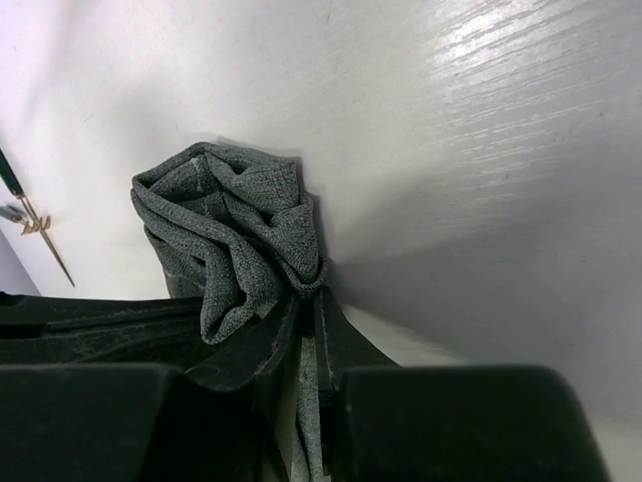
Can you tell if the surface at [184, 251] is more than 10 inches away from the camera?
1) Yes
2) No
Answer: 2)
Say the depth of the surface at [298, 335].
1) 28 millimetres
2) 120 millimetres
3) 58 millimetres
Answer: 2)
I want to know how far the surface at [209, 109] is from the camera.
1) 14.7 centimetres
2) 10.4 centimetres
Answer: 1)
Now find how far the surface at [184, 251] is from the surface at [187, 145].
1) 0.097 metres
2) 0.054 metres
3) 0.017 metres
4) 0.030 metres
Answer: 2)
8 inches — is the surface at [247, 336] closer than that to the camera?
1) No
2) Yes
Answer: 2)
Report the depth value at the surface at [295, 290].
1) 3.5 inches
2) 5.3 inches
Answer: 2)
